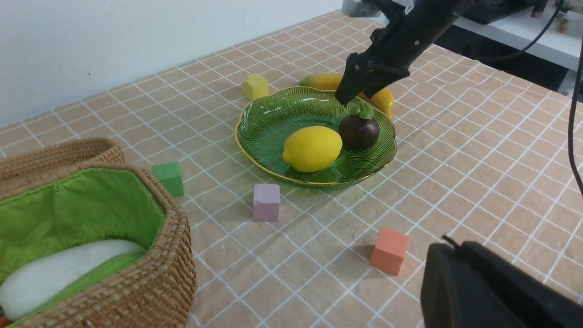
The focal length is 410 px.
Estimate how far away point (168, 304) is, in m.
0.377
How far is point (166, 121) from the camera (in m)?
0.710
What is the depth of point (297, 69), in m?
0.885
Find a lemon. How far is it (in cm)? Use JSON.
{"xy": [312, 146], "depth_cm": 57.5}
